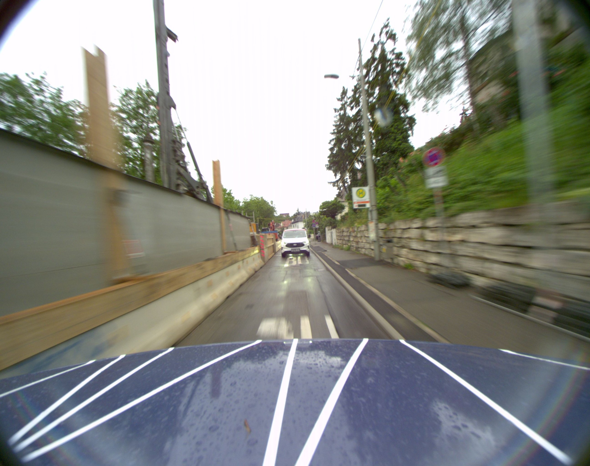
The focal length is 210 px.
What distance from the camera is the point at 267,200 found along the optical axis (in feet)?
242

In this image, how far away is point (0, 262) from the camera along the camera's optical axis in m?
1.75

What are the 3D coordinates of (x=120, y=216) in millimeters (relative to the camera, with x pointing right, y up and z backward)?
(-2512, 262, -2967)

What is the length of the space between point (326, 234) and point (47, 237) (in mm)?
24361

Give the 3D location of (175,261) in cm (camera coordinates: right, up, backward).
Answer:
(-244, -54, -419)

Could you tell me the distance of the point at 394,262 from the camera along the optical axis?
7.96 meters

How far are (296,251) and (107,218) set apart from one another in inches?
444

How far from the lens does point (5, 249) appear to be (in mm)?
1781

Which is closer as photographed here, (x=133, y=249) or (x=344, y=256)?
(x=133, y=249)

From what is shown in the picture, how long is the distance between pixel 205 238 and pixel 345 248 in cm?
1215

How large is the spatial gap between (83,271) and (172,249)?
1718 millimetres

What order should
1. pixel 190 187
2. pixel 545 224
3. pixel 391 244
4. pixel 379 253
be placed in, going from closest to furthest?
pixel 545 224
pixel 391 244
pixel 379 253
pixel 190 187

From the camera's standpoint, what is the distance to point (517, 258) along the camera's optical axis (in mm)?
3514

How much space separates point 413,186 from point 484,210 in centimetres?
571

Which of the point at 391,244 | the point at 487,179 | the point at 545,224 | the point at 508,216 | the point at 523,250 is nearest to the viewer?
the point at 545,224

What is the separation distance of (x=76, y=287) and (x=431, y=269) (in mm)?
7125

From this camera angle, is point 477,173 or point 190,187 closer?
point 477,173

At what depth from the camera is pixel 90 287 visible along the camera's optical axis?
8.10ft

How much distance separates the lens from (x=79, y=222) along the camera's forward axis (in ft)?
7.86

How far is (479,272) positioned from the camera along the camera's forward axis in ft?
13.8

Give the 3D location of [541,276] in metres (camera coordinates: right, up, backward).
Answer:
(3.72, -0.63, -3.14)

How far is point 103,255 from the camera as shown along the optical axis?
264 centimetres
